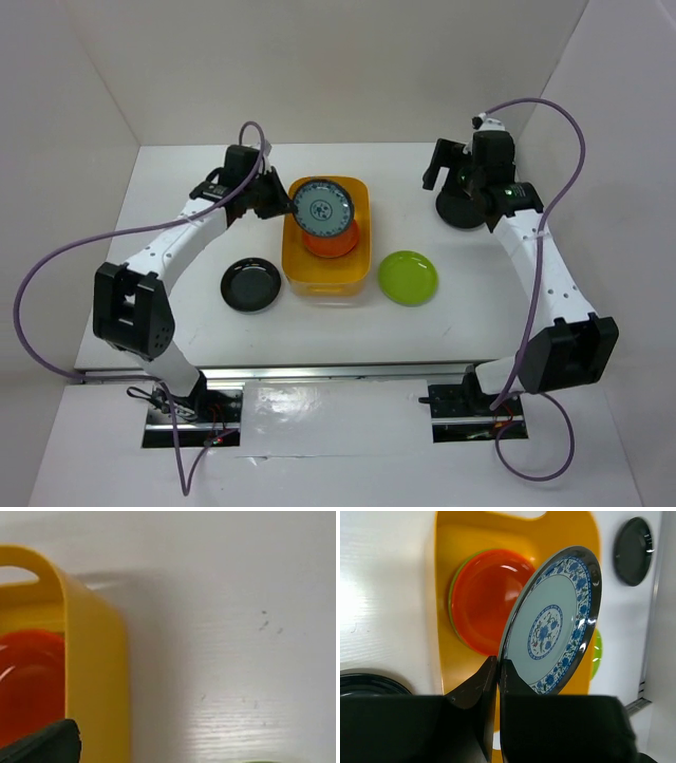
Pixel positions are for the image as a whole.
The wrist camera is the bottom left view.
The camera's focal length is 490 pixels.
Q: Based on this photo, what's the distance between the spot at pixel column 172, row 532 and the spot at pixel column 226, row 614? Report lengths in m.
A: 0.094m.
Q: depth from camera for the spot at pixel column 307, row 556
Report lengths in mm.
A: 404mm.
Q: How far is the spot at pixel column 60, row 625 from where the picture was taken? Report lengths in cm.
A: 48.2cm.
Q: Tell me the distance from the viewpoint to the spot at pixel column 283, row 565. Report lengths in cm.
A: 41.1cm.
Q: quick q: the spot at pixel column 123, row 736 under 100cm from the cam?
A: Yes.
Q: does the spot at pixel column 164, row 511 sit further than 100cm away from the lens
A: No.
